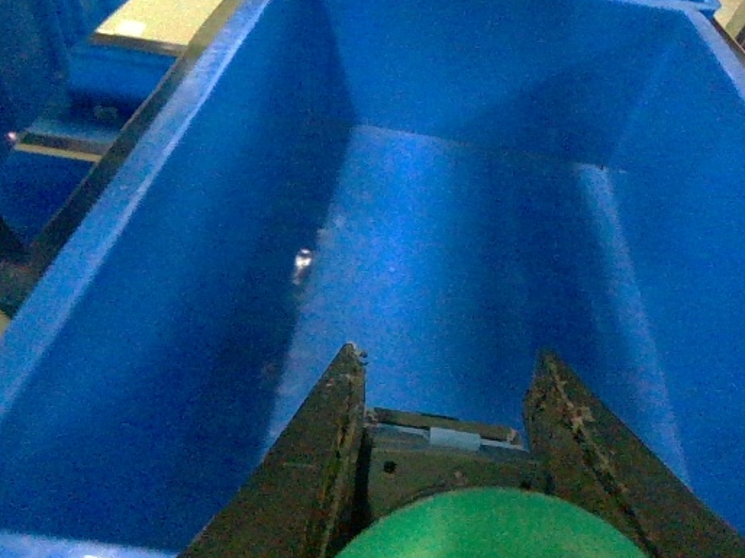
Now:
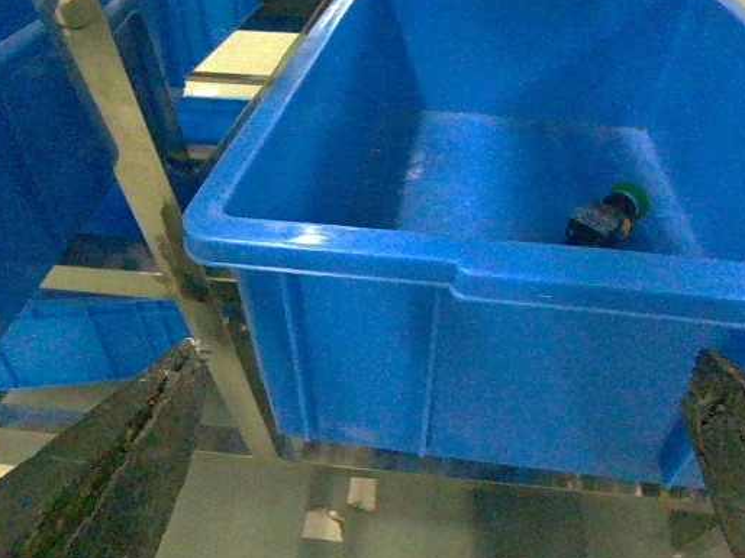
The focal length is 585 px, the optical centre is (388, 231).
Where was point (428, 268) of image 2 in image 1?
out of view
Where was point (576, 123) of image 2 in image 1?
[530, 154]
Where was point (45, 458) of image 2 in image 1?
on the gripper
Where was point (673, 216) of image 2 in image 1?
[626, 293]
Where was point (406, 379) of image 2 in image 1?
out of view
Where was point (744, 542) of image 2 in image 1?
on the gripper
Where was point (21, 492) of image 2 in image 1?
on the gripper
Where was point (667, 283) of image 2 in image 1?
out of view
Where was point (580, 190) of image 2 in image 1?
[526, 250]
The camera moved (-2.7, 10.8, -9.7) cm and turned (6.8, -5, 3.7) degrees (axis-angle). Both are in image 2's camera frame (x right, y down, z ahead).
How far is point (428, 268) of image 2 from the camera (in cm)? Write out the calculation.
In image 1: out of view, so can't triangulate
Depth ~ 23.0 cm
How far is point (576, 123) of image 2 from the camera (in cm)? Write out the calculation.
In image 1: (530, 154)
Lens distortion: small
With the camera's turn undone = (530, 154) rotated by (-6.8, 5, -3.7) degrees = (581, 212)
Shift in y = 212 - 123 = 89 px
Pixels from centre = 212 - 231 = -19 px
Depth = (focal length * move down - pixels from centre * move ahead) / shift = (585 * 10.8 - (-19) * (-9.7)) / 89 = (6318 - 184.3) / 89 = 6133.7 / 89 = 68.9 cm
